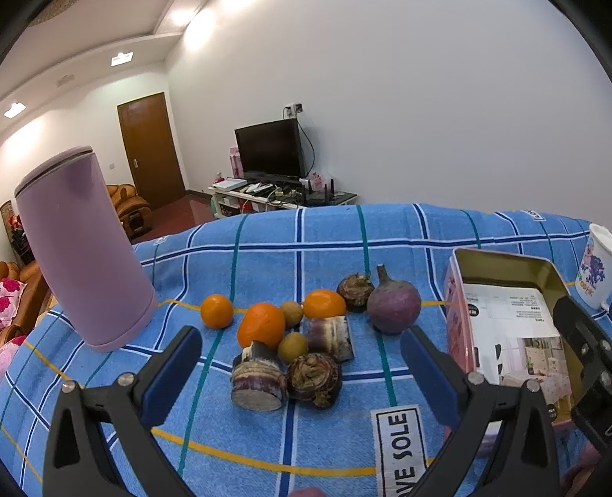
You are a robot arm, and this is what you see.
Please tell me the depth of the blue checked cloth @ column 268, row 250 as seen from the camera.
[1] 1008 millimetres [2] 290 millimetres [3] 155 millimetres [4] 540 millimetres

[2]

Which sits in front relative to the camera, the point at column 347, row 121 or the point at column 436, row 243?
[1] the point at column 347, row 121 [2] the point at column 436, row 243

[2]

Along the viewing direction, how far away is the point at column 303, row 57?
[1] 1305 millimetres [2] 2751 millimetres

[1]

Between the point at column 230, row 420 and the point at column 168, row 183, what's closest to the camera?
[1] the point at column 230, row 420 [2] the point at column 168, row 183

[1]

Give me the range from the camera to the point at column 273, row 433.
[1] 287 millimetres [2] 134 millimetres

[2]

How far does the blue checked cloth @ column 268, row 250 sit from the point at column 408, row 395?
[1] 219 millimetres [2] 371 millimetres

[1]

